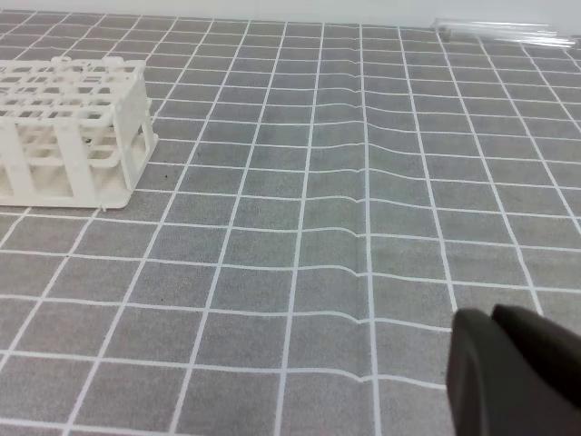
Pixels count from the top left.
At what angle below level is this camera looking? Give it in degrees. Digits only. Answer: 36
